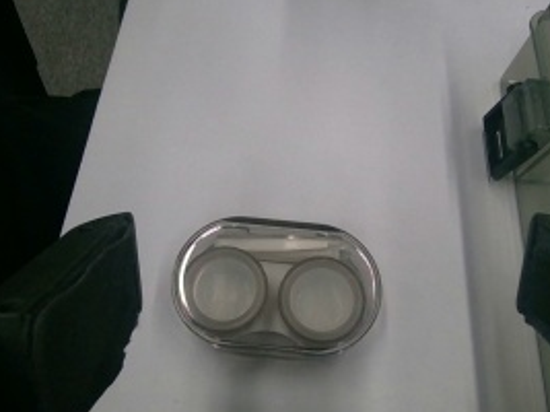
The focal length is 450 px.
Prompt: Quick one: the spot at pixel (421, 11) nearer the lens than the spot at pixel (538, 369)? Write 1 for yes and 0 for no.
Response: 0

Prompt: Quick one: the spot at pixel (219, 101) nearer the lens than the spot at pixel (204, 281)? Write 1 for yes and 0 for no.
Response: 0

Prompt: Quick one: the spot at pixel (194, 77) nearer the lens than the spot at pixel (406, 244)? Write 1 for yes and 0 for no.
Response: 0

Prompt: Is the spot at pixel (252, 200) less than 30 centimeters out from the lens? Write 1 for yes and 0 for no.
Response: 1

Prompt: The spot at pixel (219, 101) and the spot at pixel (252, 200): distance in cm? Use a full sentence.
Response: The segment joining the spot at pixel (219, 101) and the spot at pixel (252, 200) has a length of 4.6 centimeters.

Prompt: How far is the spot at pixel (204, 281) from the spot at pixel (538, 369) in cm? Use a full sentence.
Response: The segment joining the spot at pixel (204, 281) and the spot at pixel (538, 369) has a length of 11.2 centimeters.

